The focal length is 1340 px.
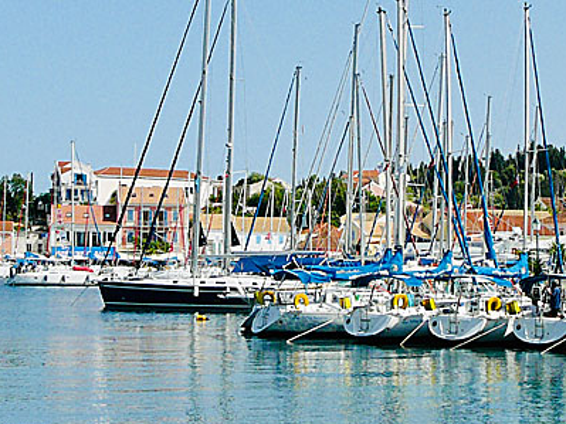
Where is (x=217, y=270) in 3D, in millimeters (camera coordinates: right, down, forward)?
(-3703, 3292, 76400)

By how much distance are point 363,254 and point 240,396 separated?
34664 mm

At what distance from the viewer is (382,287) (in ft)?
173

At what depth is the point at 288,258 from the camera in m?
68.5

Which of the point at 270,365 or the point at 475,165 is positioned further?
the point at 475,165

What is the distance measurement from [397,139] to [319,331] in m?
8.60

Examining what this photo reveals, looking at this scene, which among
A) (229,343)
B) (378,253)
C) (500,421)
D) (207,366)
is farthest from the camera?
(378,253)

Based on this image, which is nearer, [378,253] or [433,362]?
[433,362]

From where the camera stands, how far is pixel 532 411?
30045 mm

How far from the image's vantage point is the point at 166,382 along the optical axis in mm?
35499

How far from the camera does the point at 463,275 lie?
50731 millimetres

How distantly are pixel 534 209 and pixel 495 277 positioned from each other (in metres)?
16.5

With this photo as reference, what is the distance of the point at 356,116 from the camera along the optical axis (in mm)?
69226

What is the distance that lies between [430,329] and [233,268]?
96.2ft

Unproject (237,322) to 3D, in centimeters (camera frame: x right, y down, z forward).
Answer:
(-202, 491, 6007)

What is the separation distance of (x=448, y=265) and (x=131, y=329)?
14184 millimetres

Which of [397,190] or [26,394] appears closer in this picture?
[26,394]

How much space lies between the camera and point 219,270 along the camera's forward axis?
76.5 metres

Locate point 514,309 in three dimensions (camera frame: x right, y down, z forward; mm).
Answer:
(7658, 3233, 45043)

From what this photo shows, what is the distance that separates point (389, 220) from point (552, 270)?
22.3 feet

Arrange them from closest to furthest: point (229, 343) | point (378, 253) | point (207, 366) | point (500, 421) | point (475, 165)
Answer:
point (500, 421)
point (207, 366)
point (229, 343)
point (475, 165)
point (378, 253)

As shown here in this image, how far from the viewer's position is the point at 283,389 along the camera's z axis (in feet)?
111

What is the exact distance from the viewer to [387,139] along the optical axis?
5357cm
